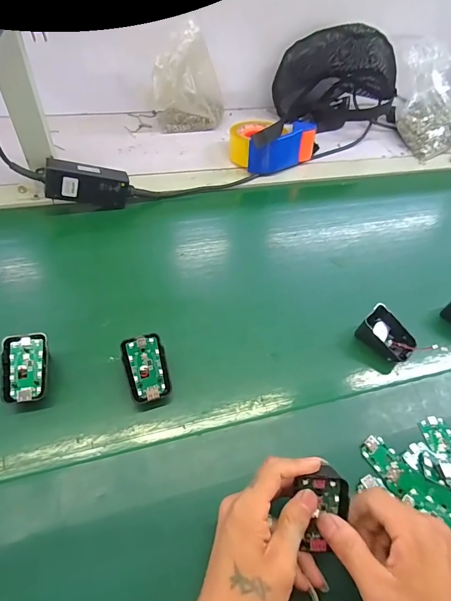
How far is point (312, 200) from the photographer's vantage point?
2.585 ft

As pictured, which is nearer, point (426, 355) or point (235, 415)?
point (235, 415)

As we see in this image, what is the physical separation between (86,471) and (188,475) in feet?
0.309

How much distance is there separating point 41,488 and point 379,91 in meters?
0.908

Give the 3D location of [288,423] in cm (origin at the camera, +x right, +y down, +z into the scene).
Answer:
(6.7, 13.1, 38.7)

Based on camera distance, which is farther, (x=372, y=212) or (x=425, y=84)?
(x=425, y=84)

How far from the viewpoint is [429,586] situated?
0.779ft

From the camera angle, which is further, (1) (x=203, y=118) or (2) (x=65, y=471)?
(1) (x=203, y=118)

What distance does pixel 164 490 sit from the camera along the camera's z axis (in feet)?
1.098

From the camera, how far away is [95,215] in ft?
1.946

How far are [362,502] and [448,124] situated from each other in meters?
0.780

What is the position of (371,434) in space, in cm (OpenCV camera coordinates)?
(15.4, 14.1, 38.4)

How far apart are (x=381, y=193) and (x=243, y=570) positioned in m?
0.773

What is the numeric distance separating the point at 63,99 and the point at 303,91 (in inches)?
22.59

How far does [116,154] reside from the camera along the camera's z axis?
67.4 centimetres

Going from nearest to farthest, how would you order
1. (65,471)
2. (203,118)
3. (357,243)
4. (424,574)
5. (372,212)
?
(424,574) → (65,471) → (357,243) → (372,212) → (203,118)

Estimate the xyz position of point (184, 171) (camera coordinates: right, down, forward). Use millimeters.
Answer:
(-75, -235, 662)

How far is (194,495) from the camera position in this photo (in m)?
0.340

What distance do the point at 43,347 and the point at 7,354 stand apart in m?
0.034

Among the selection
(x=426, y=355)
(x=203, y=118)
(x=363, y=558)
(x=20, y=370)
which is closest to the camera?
(x=363, y=558)

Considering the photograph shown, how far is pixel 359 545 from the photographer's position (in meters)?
0.271

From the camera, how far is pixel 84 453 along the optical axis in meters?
0.359

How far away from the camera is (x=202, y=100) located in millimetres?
722
